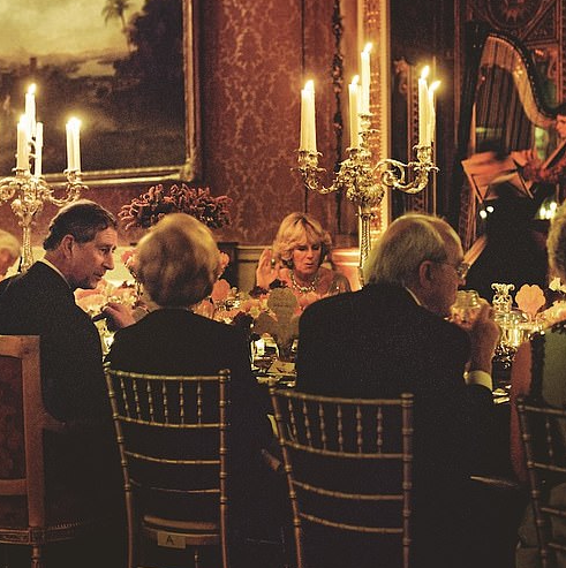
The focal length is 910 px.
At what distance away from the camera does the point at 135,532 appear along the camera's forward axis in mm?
2604

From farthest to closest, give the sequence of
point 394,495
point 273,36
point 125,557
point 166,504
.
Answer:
point 273,36 → point 125,557 → point 166,504 → point 394,495

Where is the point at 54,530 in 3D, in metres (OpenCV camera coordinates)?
(-0.67, 0.73, 2.73)

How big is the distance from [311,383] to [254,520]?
1.80 ft

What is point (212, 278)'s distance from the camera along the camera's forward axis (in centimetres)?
261

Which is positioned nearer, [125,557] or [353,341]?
[353,341]

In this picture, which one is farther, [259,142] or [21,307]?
[259,142]

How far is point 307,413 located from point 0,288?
4.61 feet

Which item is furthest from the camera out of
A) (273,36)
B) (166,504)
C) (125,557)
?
(273,36)

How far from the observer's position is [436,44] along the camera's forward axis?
618 cm

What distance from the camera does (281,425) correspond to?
2.19 meters

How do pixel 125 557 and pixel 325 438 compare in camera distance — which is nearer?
pixel 325 438

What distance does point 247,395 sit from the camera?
8.12 ft

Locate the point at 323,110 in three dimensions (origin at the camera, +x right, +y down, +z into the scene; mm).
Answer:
(251, -1084, 5671)

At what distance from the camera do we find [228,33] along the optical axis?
6052mm

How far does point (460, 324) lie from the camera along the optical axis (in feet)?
8.17

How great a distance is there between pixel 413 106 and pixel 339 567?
4009 mm

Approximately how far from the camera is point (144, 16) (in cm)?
631

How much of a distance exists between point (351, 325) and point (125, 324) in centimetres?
130

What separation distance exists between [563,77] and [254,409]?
175 inches

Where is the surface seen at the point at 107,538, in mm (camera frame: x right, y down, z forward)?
(-634, 922, 3343)

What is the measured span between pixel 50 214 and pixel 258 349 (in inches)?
160

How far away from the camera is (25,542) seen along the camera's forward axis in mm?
2729
